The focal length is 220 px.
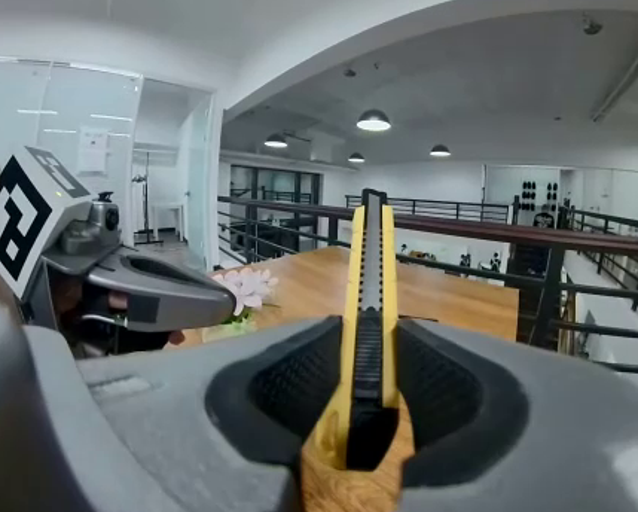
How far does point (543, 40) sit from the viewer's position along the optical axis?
1.081 meters

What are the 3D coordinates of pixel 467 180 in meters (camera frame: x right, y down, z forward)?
(3.915, -1.896, 4.858)

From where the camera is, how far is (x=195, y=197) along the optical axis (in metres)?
3.132

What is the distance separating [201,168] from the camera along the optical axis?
2.838 m

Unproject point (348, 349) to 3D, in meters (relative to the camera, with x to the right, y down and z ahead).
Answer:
(0.014, 0.047, 0.112)

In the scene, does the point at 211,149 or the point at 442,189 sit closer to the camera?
the point at 211,149

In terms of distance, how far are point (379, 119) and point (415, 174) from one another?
3.681m

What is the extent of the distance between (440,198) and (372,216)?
253.46 inches

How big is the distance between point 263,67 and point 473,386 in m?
2.719

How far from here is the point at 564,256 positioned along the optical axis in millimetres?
583

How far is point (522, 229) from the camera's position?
701 millimetres

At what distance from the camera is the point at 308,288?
820 millimetres

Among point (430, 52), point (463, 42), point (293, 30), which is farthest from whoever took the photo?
point (430, 52)

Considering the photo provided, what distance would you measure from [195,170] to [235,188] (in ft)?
9.241

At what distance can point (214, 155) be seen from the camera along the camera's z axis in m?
2.723

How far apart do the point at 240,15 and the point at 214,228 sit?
9.162 feet

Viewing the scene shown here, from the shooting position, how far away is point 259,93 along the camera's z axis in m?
2.036

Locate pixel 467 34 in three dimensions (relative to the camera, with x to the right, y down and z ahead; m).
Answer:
(1.768, -2.742, 1.546)

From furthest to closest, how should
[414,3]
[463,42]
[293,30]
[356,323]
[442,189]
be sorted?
[442,189]
[463,42]
[293,30]
[414,3]
[356,323]

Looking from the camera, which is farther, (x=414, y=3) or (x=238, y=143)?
(x=238, y=143)

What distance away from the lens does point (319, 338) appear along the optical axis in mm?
93

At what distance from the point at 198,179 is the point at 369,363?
3.513 metres

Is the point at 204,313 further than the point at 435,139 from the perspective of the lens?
No
